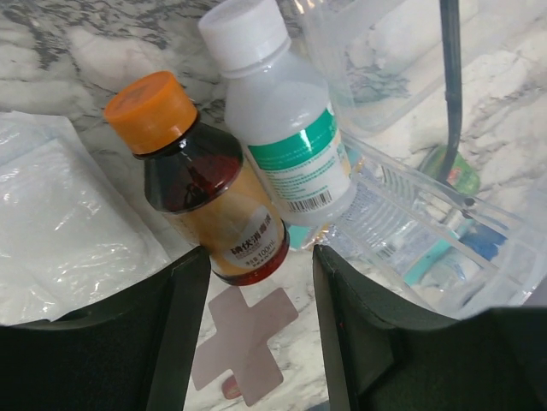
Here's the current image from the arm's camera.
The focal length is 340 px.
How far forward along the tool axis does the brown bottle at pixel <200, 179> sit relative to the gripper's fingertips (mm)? Approx. 8 mm.
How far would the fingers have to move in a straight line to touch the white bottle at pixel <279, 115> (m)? The fingertips are 0.060 m from the white bottle at pixel <279, 115>.
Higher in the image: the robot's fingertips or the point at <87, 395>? In the image, the robot's fingertips appear higher than the point at <87, 395>.
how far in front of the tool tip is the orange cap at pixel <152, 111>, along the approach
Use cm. Looks like 1.4 cm.
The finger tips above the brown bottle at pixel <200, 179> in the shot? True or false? False.
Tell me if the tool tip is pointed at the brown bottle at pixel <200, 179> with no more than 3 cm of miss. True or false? false
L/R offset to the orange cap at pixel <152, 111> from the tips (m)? For the orange cap at pixel <152, 111>: 0.034 m to the left.
